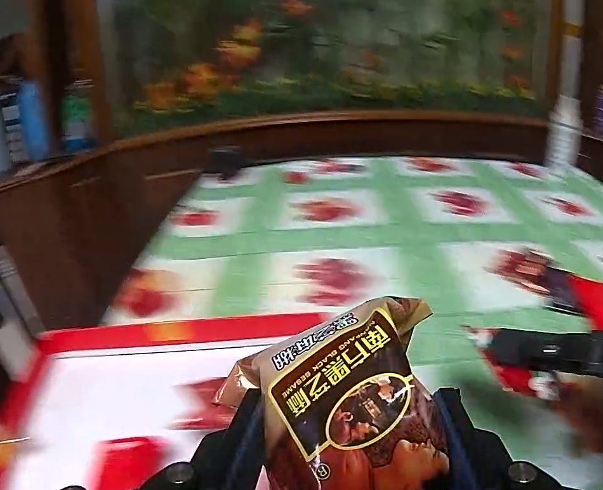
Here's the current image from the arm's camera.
the surface at 270,60 depth: 133.3 centimetres
the surface at 601,105 or the surface at 250,437 in front: the surface at 250,437
farther from camera (the surface at 188,356 vs the surface at 355,291): the surface at 355,291
the surface at 466,479-the surface at 196,249 closer to camera: the surface at 466,479
the surface at 250,437 distance from the surface at 270,60: 144.7 centimetres
the surface at 196,249–the surface at 355,291 distance: 22.6 centimetres
